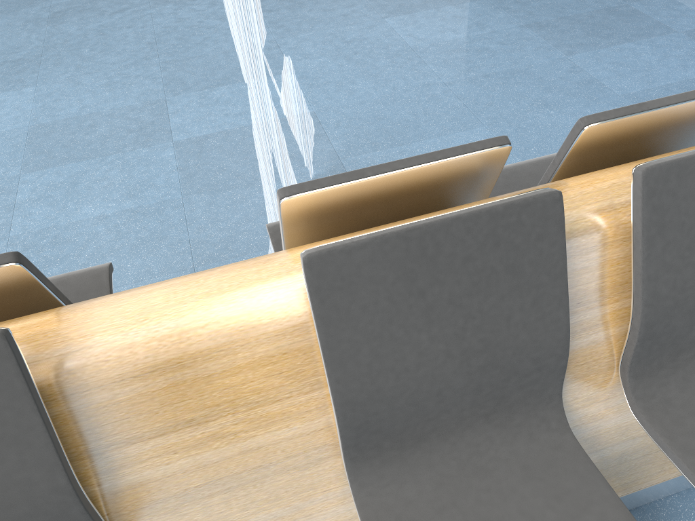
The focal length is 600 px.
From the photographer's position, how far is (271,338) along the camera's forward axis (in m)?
1.12

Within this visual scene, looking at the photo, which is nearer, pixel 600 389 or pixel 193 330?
pixel 193 330

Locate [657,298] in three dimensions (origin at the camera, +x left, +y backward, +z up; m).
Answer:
(-0.63, -1.22, -0.08)

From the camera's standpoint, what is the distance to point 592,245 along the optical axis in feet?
4.01

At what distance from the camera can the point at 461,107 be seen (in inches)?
121

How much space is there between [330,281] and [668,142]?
946 millimetres

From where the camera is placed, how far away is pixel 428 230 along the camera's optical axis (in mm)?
1049

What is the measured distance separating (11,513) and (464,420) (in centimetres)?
86

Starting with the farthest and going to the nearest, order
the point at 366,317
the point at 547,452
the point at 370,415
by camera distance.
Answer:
the point at 547,452 > the point at 370,415 > the point at 366,317

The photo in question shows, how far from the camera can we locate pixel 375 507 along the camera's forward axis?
121cm

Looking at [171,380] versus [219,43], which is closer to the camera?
[171,380]

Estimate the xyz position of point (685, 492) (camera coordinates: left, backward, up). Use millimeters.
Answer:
(-879, -1566, -605)

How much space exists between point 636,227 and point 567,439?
471mm

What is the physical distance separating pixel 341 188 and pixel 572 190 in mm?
486

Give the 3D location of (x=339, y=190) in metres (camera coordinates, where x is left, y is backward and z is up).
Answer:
(0.02, -1.17, 0.14)

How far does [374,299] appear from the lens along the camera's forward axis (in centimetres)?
106

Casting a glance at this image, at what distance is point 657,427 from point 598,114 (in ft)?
2.22

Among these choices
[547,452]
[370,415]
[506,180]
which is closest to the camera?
[370,415]

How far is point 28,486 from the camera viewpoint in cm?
102

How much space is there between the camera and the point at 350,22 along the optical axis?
157 inches

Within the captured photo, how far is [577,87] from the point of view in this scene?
3138 millimetres

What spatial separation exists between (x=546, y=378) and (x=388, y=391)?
13.8 inches
